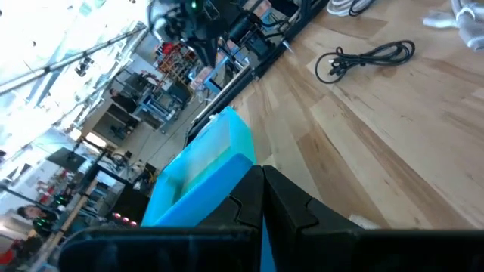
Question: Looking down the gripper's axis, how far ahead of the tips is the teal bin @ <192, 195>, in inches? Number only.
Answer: 8.8

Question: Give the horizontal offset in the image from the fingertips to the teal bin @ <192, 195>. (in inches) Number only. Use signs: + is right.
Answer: -3.5

